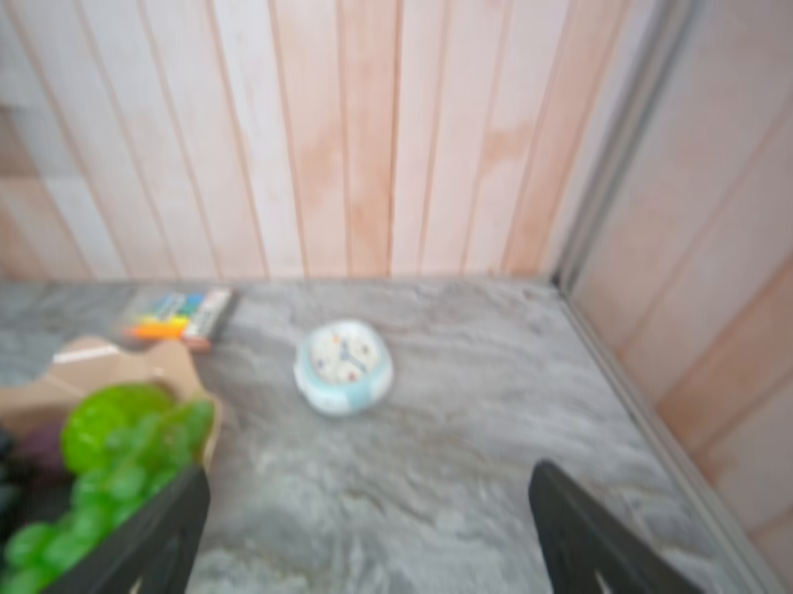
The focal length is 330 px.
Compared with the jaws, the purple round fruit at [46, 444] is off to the left.
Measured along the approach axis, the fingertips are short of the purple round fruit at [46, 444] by 12.6 cm.
